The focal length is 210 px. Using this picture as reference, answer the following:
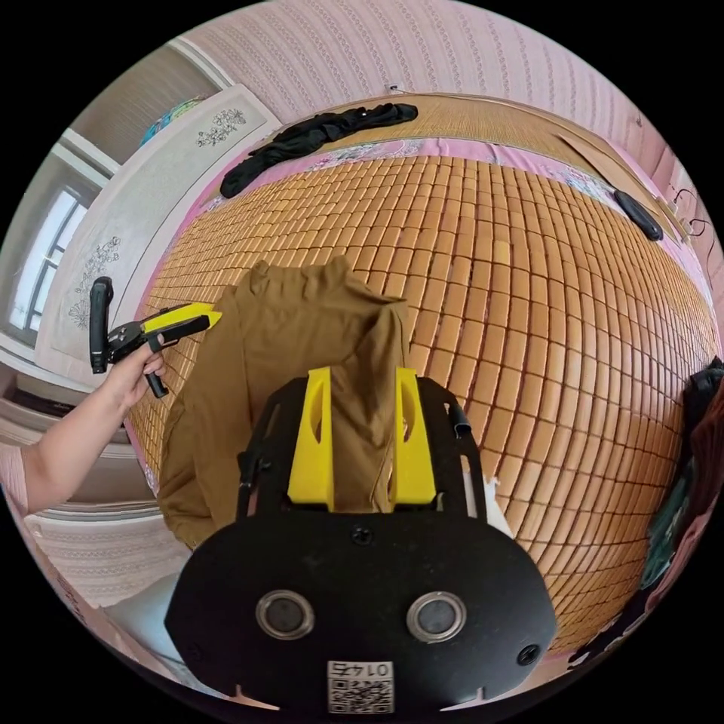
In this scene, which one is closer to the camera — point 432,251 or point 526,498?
point 526,498

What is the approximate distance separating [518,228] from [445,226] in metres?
0.10

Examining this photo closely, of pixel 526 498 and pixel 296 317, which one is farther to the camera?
pixel 296 317

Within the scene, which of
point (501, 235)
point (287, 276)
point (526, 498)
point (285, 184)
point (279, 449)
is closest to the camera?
point (279, 449)

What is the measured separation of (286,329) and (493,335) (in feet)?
0.80

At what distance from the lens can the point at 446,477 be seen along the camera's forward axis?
0.06 m

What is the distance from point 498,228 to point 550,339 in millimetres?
158

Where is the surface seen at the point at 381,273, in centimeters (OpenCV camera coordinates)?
(2.4, -11.6, 24.2)

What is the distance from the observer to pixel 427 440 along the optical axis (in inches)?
2.92

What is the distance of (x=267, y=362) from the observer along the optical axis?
0.848 feet

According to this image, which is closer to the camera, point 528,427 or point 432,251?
point 528,427

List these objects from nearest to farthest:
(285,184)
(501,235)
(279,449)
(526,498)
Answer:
(279,449) < (526,498) < (501,235) < (285,184)

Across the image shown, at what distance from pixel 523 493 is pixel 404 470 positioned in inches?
7.18

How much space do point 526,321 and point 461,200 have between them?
209 millimetres

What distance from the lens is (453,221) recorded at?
0.746 feet

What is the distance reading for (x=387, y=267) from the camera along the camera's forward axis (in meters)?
0.24

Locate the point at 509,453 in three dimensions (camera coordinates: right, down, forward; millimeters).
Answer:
(138, 79, 160)

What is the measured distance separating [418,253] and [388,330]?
11.3 cm

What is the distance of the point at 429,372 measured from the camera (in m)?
0.20

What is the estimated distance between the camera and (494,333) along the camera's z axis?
0.19 m

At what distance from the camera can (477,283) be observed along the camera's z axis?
0.20 metres

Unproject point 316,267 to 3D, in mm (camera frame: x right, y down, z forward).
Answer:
(-65, -142, 274)

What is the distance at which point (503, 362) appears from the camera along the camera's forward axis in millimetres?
180
